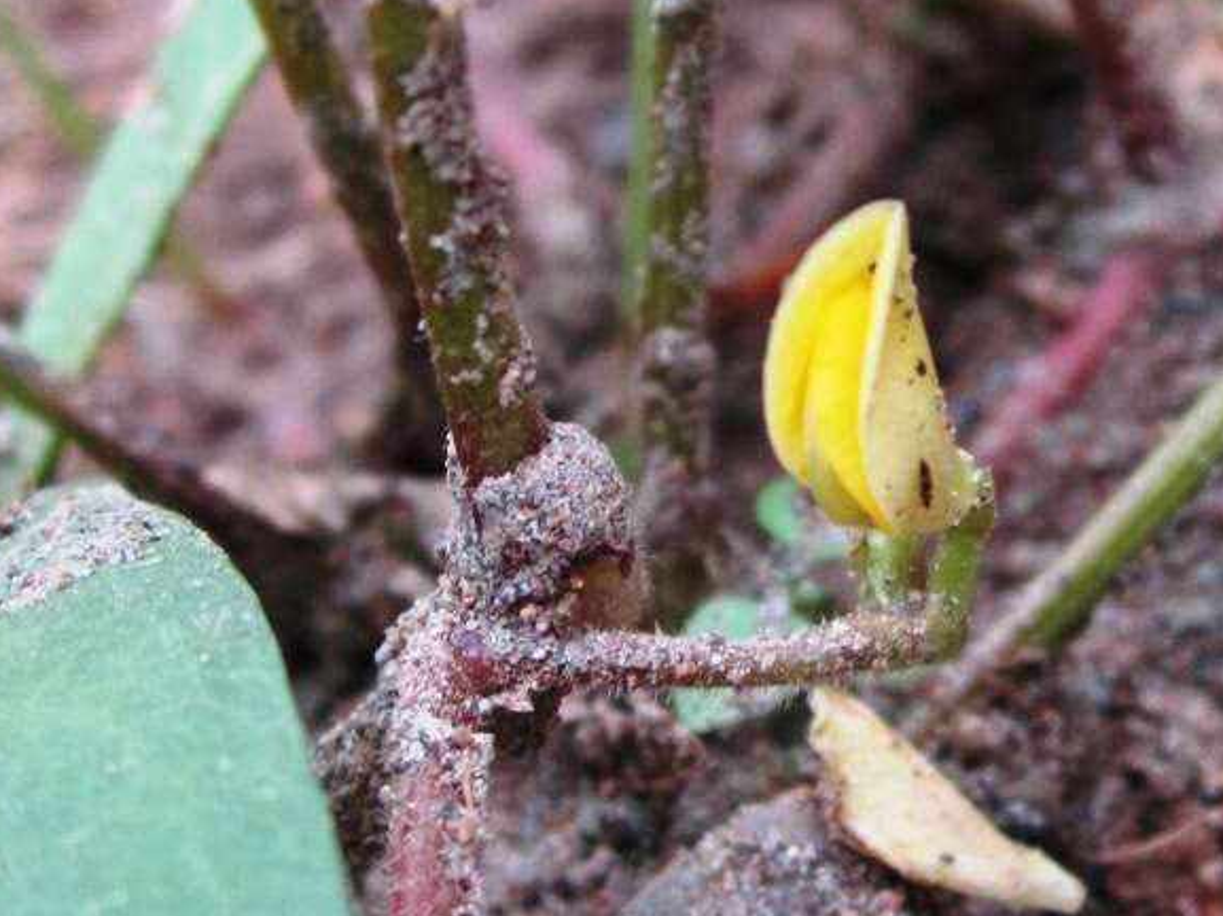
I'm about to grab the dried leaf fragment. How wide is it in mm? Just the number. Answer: 3
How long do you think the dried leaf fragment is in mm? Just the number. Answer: 10
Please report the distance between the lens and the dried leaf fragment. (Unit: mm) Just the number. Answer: 100
